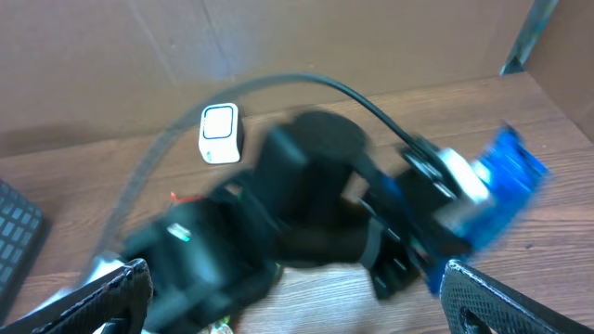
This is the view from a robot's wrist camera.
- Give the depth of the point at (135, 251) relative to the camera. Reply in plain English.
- The point at (135, 251) sits 7.4 in from the camera.
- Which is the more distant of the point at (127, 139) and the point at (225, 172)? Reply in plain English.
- Of the point at (127, 139) and the point at (225, 172), the one with the larger depth is the point at (127, 139).
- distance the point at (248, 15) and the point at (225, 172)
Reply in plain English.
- The actual distance between the point at (248, 15) and the point at (225, 172) is close to 13.5 in.
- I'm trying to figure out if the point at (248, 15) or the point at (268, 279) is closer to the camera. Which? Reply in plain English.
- The point at (248, 15) and the point at (268, 279) differ in depth, and the closer of them is the point at (268, 279).
